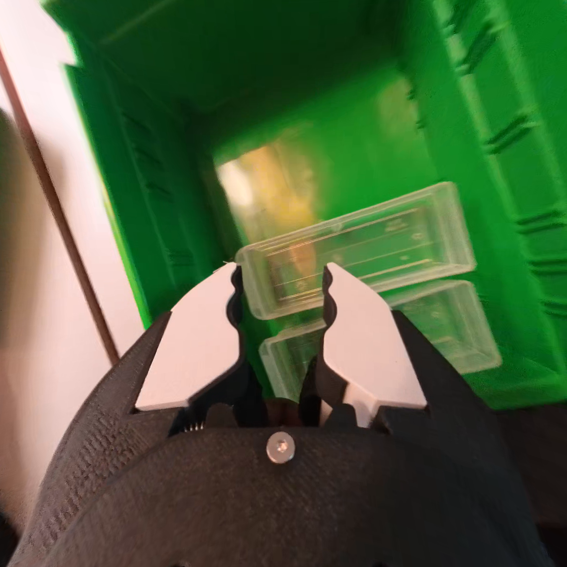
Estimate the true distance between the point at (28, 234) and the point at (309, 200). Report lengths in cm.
30.0 cm
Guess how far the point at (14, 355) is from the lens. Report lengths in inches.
10.6 in
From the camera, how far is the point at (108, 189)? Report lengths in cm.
12.4 cm
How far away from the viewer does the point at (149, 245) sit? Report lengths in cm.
13.7 cm
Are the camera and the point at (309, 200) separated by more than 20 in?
Nope
